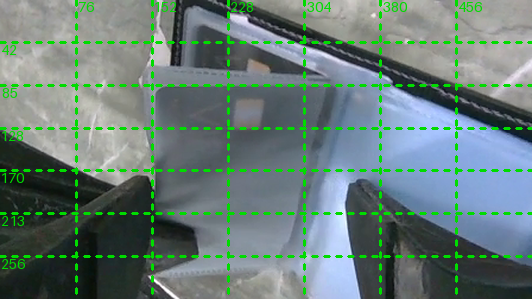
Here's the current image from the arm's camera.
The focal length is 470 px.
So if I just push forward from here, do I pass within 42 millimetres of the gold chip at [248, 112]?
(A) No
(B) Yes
(B) Yes
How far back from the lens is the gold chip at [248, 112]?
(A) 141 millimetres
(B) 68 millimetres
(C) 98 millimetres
(A) 141 millimetres
